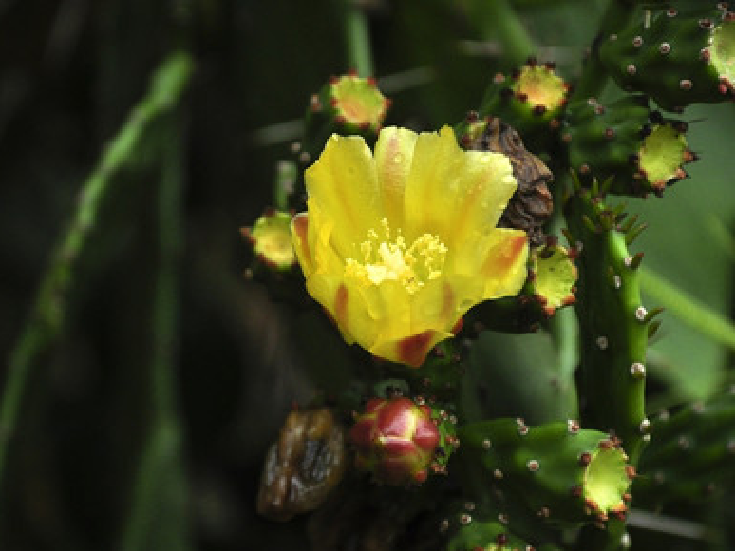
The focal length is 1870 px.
Measured from the camera, the cactus branch seen at column 56, row 303 sits behind the yellow flower seen at column 407, row 238 by 158 millimetres.
Measured from the camera, the spot at column 168, row 137 sits behind the green cactus segment seen at column 610, row 320 by 202 millimetres.
Measured from the camera, the spot at column 566, row 337 sits behind the flower bud seen at column 399, row 441 by 116 millimetres.
Measured from the camera, the spot at column 4, row 331 sits behind the spot at column 124, row 90 by 134 millimetres.
The segment joining the green cactus segment seen at column 610, row 320 and the cactus branch seen at column 56, row 303 has a length of 221 millimetres.
The straight-line distance between the flower bud seen at column 399, row 441 and the yellow petal seen at column 344, row 194 is 67 millimetres.
In camera coordinates, the yellow petal seen at column 344, row 194 has a depth of 492 millimetres.
Taking depth into account, the spot at column 124, row 90 and the yellow flower seen at column 407, row 238 are 291 millimetres apart.
